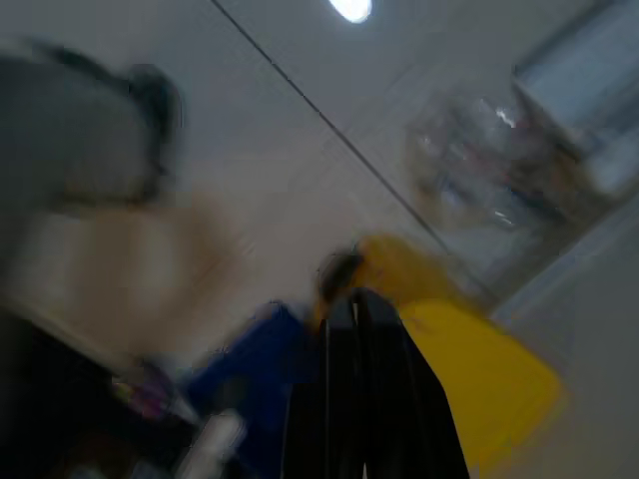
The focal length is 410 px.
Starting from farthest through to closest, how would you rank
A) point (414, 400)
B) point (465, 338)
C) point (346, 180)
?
point (346, 180) > point (465, 338) > point (414, 400)

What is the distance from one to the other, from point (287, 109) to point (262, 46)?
9.4 cm

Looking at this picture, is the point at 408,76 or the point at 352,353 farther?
the point at 408,76

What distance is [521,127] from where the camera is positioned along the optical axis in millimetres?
637

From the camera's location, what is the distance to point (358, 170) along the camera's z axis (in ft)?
2.18

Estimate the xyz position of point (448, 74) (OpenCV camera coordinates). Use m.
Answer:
(0.199, -0.247, 0.614)

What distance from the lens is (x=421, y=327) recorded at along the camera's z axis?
0.47 metres

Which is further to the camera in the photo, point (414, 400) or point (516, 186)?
point (516, 186)

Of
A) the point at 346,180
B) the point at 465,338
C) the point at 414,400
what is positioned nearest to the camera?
the point at 414,400

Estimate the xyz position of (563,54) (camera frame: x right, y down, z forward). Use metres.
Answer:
(0.364, -0.269, 0.594)

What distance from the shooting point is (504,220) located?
710 mm

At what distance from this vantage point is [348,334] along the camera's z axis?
8.7cm

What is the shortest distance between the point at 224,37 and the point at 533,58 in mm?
467

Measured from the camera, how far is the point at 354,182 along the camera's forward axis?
0.67 meters

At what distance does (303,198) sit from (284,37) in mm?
242

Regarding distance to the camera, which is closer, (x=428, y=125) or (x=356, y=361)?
(x=356, y=361)

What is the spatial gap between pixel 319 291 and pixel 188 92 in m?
0.39

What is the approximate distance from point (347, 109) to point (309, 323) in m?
0.38

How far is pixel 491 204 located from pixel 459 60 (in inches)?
9.51

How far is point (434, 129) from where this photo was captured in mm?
645

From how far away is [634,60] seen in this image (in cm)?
61.1

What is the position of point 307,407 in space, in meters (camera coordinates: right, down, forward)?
(-0.002, 0.031, 0.073)

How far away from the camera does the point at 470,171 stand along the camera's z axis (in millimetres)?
664
